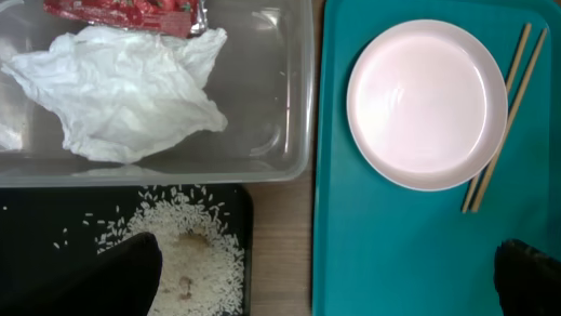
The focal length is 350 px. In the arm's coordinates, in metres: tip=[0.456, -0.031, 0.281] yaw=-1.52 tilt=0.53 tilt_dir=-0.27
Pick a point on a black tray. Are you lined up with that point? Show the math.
Black tray: at (24, 261)
Where the gripper would land: (282, 178)
Offset right in the image ~ -0.241 m
Offset up in the image ~ -0.085 m
Image right, in the arm's axes = (cos(yaw), sin(yaw)) = (cos(-1.52), sin(-1.52)) = (0.051, -0.999)
Image up, in the arm's axes = (-sin(yaw), cos(yaw)) = (0.999, 0.051)
Move = offset right * image right + offset up * image up = -0.241 * (0.051, -0.999) + (-0.085) * (0.999, 0.051) = (-0.097, 0.236) m
Target = tip + move = (0.456, -0.031) + (-0.097, 0.236) = (0.359, 0.205) m
Length of the move = sqrt((-0.097)**2 + 0.236**2) = 0.255 m
Lined up (within 0.02 m)? 0.255 >= 0.02, so no
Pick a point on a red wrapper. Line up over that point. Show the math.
Red wrapper: at (151, 2)
Where the gripper would land: (282, 178)
Offset right in the image ~ -0.120 m
Offset up in the image ~ 0.158 m
Image right, in the arm's axes = (cos(yaw), sin(yaw)) = (cos(-1.52), sin(-1.52)) = (0.051, -0.999)
Image up, in the arm's axes = (-sin(yaw), cos(yaw)) = (0.999, 0.051)
Move = offset right * image right + offset up * image up = -0.120 * (0.051, -0.999) + 0.158 * (0.999, 0.051) = (0.152, 0.128) m
Target = tip + move = (0.456, -0.031) + (0.152, 0.128) = (0.608, 0.097) m
Length of the move = sqrt(0.152**2 + 0.128**2) = 0.199 m
Lined up before the move (within 0.02 m)? 0.199 >= 0.02, so no
